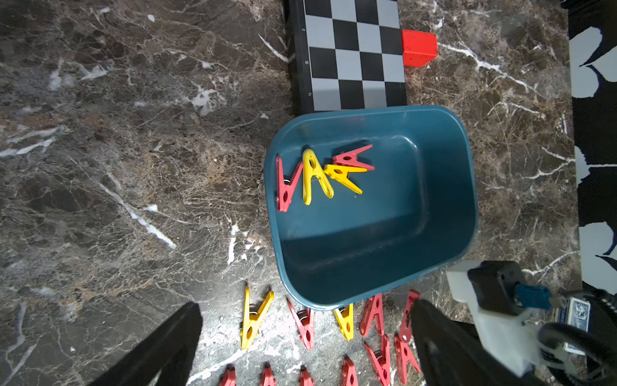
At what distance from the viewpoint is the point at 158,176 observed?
210 millimetres

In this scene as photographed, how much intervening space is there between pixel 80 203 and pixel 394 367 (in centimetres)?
39.8

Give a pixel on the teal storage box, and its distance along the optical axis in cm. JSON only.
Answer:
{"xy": [384, 234], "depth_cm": 28.8}

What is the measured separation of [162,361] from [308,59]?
0.248 m

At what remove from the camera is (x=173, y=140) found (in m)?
0.215

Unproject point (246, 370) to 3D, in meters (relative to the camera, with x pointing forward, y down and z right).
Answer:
(0.231, 0.183, -0.060)

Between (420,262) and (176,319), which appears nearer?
(176,319)

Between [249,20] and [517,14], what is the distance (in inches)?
19.74

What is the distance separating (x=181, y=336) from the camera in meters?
0.081

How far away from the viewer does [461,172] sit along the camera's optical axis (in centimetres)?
26.2

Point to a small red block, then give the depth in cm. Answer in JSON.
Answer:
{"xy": [418, 47], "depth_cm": 28.3}

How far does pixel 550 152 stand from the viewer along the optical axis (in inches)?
16.63

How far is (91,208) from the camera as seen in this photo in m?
0.193

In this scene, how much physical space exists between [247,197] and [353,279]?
0.139 m

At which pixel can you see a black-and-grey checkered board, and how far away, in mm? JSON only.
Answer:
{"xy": [354, 57], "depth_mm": 251}

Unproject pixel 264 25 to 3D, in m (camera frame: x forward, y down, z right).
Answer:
(0.248, -0.173, -0.044)

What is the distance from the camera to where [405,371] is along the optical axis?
284 mm

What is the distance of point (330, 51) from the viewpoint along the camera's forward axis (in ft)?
0.791

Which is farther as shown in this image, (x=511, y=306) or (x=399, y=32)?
(x=399, y=32)

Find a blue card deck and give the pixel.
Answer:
(576, 311)

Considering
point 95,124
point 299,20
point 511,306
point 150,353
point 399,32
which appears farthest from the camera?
point 399,32
